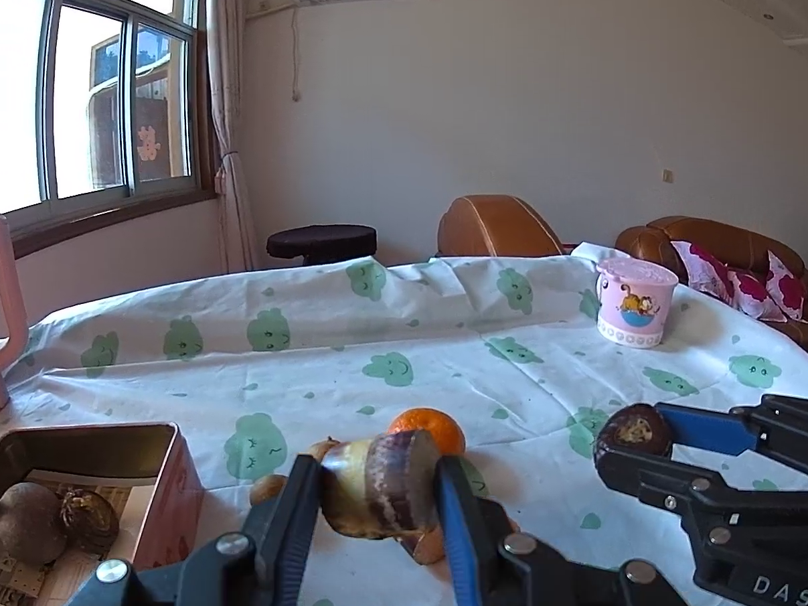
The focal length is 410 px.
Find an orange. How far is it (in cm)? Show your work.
Position in the image: (449, 438)
Edges: (398, 415), (464, 441)
Span in pixels = sqrt((464 - 398)**2 + (441 - 415)**2) = 71 px
Real span ~ 4.2 cm
Distance = focal length * real span / span in pixels = 410 * 4.2 / 71 = 24.3 cm
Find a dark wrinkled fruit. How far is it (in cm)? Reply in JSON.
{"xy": [639, 429], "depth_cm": 14.8}
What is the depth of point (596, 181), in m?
2.16
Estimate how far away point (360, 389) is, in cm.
33.1
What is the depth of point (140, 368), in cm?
35.3
